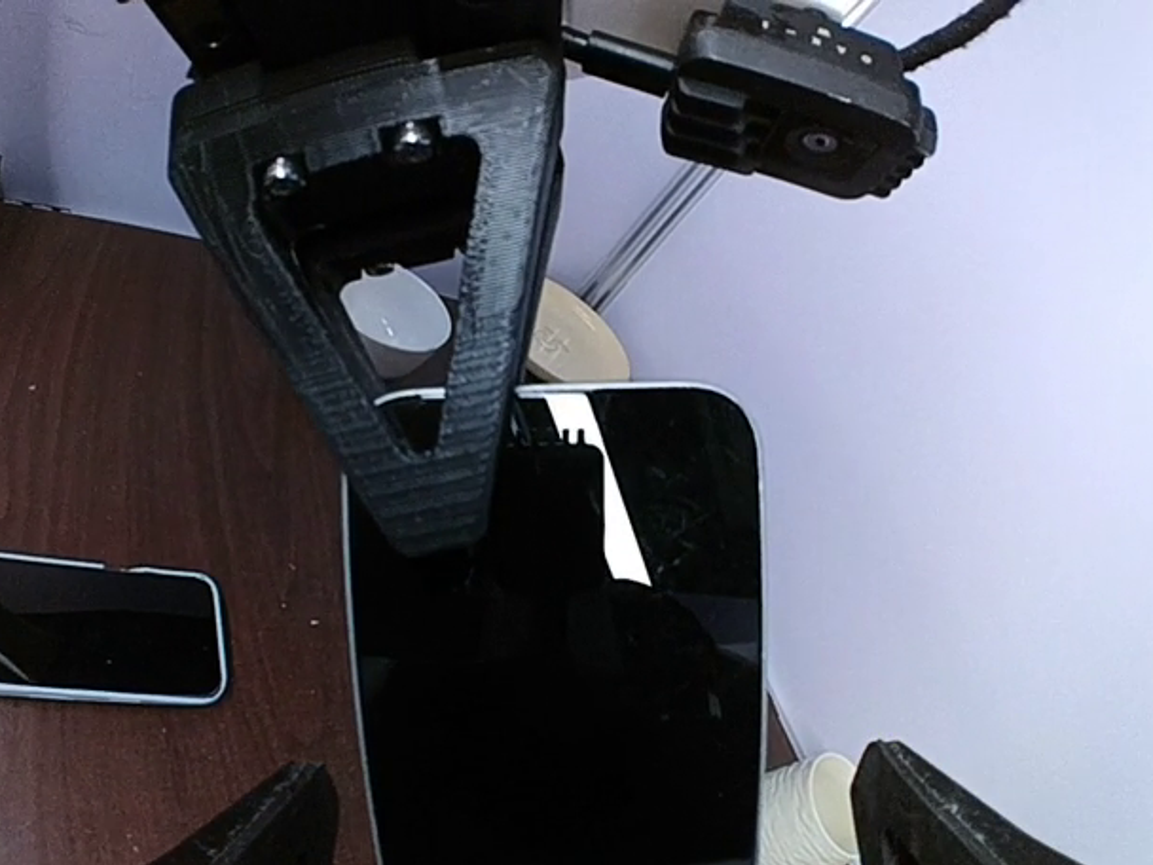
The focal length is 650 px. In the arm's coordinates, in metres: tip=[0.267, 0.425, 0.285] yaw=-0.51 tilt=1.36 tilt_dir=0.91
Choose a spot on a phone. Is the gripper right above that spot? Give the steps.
Phone: pixel (71, 630)
Going straight down, the gripper lands at: (569, 806)
Error right in the picture ≈ -0.144 m
Error up in the picture ≈ 0.097 m
Picture right, in the arm's axes = (cos(yaw), sin(yaw)) = (cos(-0.51), sin(-0.51)) = (0.873, -0.488)
Picture up, in the arm's axes = (-sin(yaw), cos(yaw)) = (0.488, 0.873)
Move = error right · picture right + error up · picture up = -0.144 · (0.873, -0.488) + 0.097 · (0.488, 0.873) = (-0.078, 0.155) m
New position = tip + move = (0.267, 0.425) + (-0.078, 0.155) = (0.189, 0.580) m
Length of the move = √((-0.078)² + 0.155²) = 0.174 m
Lined up (within 0.02 m)? 0.174 ≥ 0.02, so no
